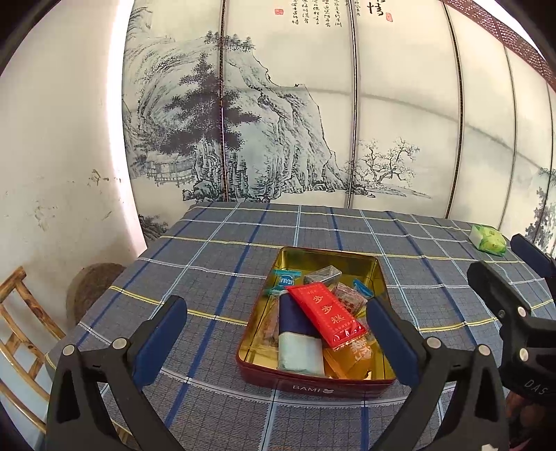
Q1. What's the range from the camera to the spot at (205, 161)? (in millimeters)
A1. Depth: 766 millimeters.

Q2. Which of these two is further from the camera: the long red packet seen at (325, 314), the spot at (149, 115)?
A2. Probably the spot at (149, 115).

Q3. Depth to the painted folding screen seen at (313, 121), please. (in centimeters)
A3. Roughly 69.0 centimeters from the viewpoint.

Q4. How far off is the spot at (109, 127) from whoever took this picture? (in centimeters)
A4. Roughly 66.1 centimeters.

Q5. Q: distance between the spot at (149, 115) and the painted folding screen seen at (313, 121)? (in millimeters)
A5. Best guess: 662 millimeters.

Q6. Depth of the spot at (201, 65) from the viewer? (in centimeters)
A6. That's 57.7 centimeters.

